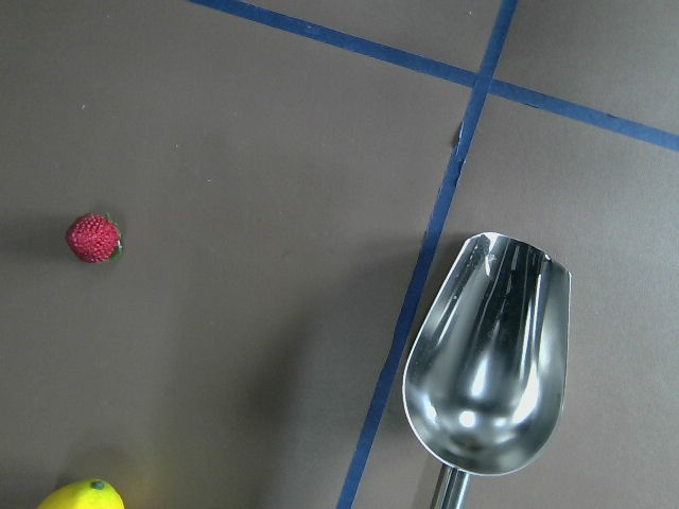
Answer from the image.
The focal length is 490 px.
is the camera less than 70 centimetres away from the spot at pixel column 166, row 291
Yes
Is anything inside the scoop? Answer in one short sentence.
No, the scoop is empty.
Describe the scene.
A shiny metal scoop lies on a plain grey-brown surface marked with crossing blue lines. A small red strawberry sits on the left, and a yellow, rounded object with a green spot is partly visible at the bottom left.
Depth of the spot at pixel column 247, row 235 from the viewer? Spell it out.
Thirty-four centimetres
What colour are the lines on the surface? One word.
Blue
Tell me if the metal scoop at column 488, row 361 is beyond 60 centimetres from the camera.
No
